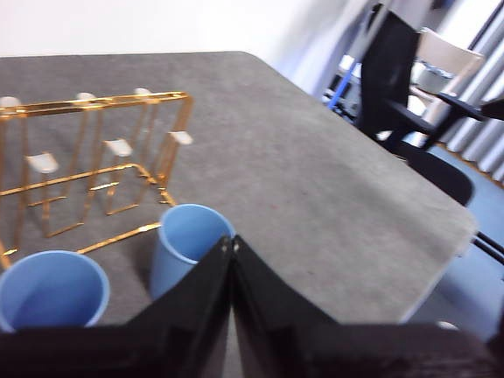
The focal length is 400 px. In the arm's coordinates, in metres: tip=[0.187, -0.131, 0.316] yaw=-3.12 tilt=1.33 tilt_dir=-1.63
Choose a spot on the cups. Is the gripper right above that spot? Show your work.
Cups: at (49, 289)
Where the gripper would land: below the picture
Offset right in the picture ≈ -0.094 m
Offset up in the picture ≈ 0.136 m
Picture right, in the arm's axes = (cos(yaw), sin(yaw)) = (cos(-3.12), sin(-3.12)) = (-1.000, -0.022)
Picture up, in the arm's axes = (-sin(yaw), cos(yaw)) = (0.022, -1.000)
Move = offset right * picture right + offset up * picture up = -0.094 * (-1.000, -0.022) + 0.136 * (0.022, -1.000) = (0.097, -0.134) m
Goal = tip + move = (0.187, -0.131) + (0.097, -0.134) = (0.284, -0.265) m
Length of the move = sqrt(0.097^2 + (-0.134)^2) = 0.165 m
Lined up (within 0.02 m)? 0.165 >= 0.02, so no
